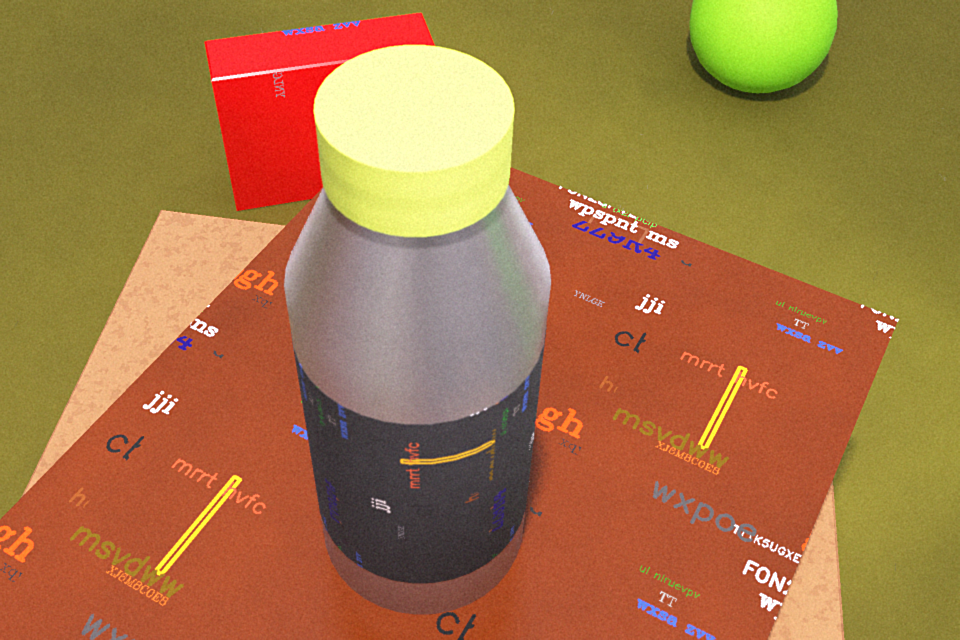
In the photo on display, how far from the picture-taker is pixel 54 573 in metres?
0.25

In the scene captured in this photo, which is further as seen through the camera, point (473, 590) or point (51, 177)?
point (51, 177)

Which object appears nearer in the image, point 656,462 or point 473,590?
point 473,590

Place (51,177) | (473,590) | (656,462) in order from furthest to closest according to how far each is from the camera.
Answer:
(51,177) → (656,462) → (473,590)

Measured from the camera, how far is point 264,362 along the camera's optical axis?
289 millimetres

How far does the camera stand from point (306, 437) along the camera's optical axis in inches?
10.78

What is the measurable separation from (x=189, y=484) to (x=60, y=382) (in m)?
0.18

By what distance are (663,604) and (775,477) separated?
0.152 feet

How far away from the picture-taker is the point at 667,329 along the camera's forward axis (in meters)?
0.30

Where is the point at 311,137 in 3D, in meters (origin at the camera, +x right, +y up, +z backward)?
(-0.070, 0.076, -0.459)

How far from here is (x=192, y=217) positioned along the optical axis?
345 mm

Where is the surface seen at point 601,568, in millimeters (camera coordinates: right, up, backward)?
(28, -57, -253)

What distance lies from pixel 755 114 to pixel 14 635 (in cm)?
41.2

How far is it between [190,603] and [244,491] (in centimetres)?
3.0

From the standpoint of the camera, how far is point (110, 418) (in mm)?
276

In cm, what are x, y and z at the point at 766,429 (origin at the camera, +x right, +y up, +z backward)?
(7.3, -2.8, -27.9)

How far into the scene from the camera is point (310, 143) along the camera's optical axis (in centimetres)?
46.1

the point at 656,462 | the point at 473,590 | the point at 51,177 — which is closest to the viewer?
the point at 473,590

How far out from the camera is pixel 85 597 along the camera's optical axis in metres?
0.24

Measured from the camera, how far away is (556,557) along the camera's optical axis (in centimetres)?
25.4

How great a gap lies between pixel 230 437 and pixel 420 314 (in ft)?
0.38

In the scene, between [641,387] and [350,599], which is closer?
[350,599]

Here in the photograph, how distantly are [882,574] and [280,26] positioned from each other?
1.280 feet
